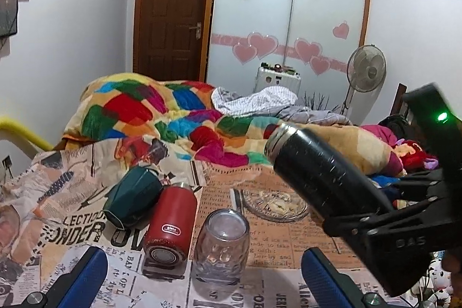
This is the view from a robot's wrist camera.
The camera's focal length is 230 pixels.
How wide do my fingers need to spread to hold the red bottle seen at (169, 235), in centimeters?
About 6 cm
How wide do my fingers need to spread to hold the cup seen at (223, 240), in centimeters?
About 6 cm
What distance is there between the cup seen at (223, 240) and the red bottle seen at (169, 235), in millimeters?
About 70 mm
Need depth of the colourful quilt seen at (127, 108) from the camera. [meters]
About 0.73 m
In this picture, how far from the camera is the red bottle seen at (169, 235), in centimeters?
About 27 cm
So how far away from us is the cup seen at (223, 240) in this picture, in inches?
About 10 in
